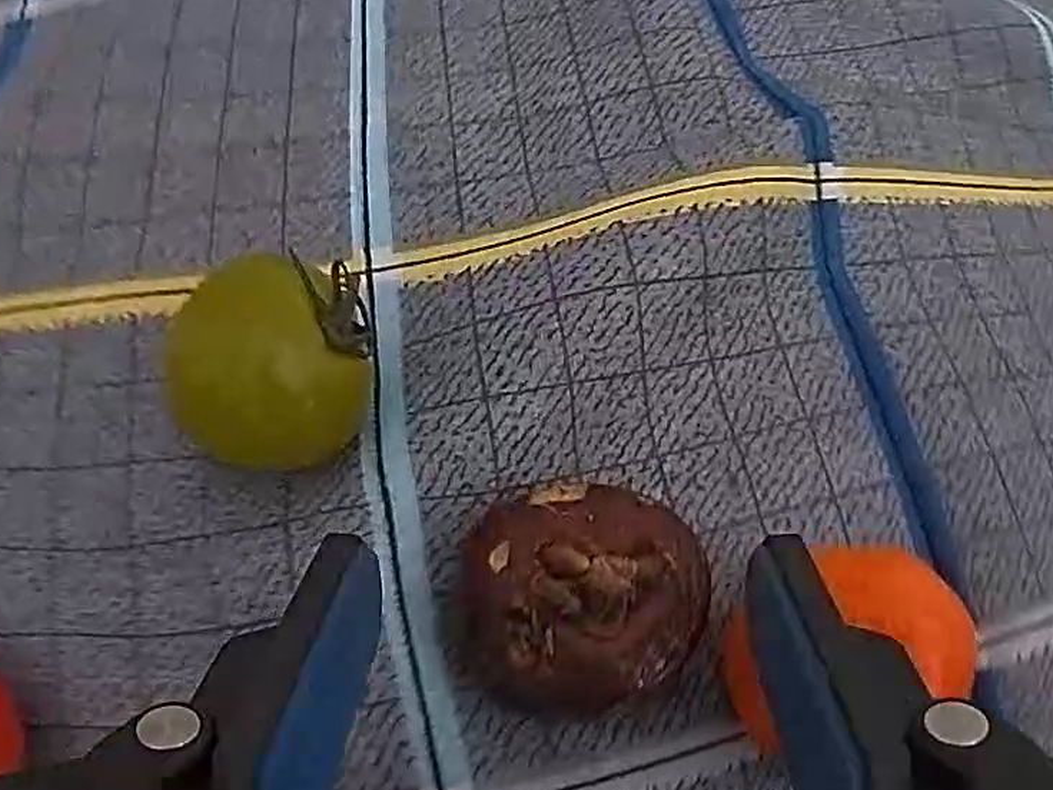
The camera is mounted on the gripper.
The range from the camera to the dark brown fruit at (585, 587) is five inches.
